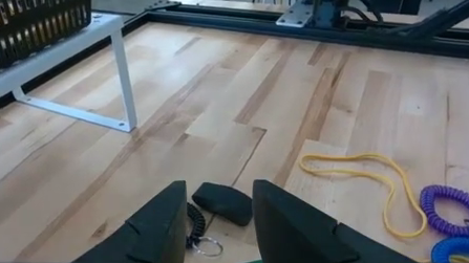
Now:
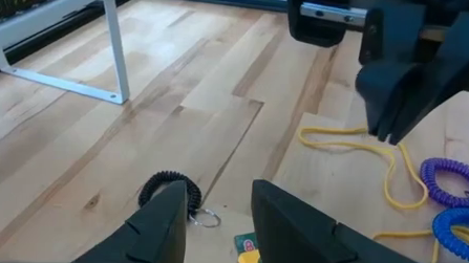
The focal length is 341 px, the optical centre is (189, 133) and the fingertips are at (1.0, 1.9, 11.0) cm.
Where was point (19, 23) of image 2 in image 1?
[33, 64]
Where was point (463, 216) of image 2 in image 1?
[461, 245]
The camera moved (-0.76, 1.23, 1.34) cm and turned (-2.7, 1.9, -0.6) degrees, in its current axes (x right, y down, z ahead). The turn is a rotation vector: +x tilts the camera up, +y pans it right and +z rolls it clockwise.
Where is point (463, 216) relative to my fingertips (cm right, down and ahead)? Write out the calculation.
In image 1: (461, 245)
Lens distortion: small
With the camera's turn undone = (461, 245) rotated by (2.7, -1.9, 0.6) degrees = (438, 228)
Shift in x = 438 - 463 = -25 px
Pixels from centre = 438 - 189 = 249 px
Depth = (focal length * move right - pixels from centre * move ahead) / shift = (341 * (-0.76) - 249 * 1.34) / (-25) = (-259.16 - 333.66) / (-25) = -592.82 / (-25) = 23.7 cm
Right of the camera: about 19.3 cm
Down from the camera: about 5.9 cm
From the fingertips = (right, down, depth) - fingertips = (19.3, 5.9, 23.7) - (1.0, 1.9, 11.0) = (18.3, 4.0, 12.7) cm
Would the fingertips close on that exact spot? no
